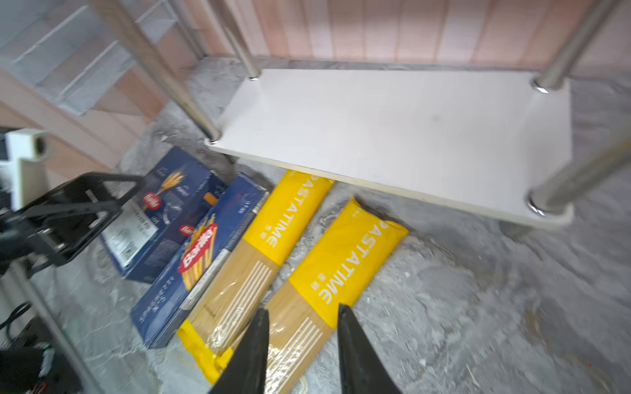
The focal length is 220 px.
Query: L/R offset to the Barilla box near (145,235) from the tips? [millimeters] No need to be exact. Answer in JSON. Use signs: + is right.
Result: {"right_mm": -249}
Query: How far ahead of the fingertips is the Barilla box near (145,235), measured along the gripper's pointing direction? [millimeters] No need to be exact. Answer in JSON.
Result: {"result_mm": 218}
